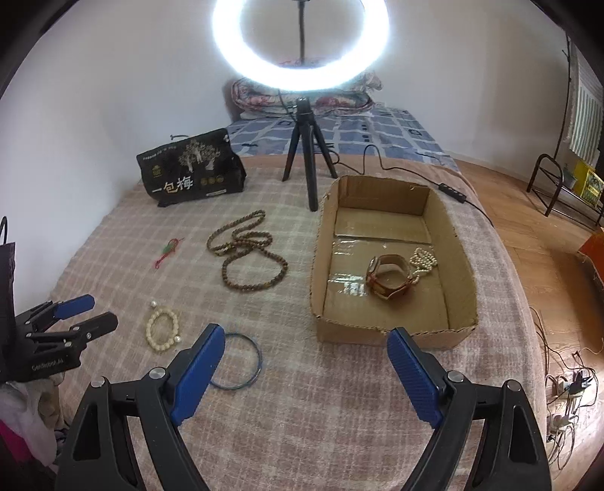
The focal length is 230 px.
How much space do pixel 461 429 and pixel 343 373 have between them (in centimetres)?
18.7

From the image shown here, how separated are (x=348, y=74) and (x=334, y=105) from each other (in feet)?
2.773

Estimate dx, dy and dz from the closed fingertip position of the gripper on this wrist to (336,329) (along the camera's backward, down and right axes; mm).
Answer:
(-69, 23, 28)

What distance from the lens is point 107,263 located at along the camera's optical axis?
0.358 m

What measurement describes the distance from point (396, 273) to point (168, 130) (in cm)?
90.3

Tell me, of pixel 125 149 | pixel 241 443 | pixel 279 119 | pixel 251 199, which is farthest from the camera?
pixel 279 119

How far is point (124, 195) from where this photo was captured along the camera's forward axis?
0.553m

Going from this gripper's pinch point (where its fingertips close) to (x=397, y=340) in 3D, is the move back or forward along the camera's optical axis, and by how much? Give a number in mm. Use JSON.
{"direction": "back", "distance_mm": 32}

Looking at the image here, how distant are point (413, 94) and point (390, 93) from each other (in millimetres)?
165

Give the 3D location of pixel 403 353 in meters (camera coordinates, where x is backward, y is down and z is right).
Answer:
(-0.089, 0.039, 0.043)

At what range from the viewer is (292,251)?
0.340m

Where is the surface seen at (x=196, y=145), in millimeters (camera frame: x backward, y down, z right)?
(-390, -236, -217)

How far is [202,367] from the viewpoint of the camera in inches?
3.28

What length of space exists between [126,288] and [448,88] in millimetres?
1913

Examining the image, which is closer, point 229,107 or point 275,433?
point 275,433

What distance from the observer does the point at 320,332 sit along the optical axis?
0.214 meters

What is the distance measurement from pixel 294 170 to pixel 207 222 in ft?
0.799

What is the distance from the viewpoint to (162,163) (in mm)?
409

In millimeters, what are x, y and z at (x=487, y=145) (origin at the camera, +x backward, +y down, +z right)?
(-1193, -895, 1411)

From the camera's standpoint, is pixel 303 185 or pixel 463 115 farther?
pixel 463 115

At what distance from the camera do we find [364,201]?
15.04 inches

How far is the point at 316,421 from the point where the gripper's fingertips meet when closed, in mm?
129

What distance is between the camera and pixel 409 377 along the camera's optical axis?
0.265 ft

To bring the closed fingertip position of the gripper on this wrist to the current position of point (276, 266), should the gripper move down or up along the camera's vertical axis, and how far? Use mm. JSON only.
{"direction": "up", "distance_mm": 30}

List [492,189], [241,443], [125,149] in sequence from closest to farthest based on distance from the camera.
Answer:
[241,443] → [125,149] → [492,189]

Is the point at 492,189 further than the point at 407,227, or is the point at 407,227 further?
the point at 492,189

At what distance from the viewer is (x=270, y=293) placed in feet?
0.957
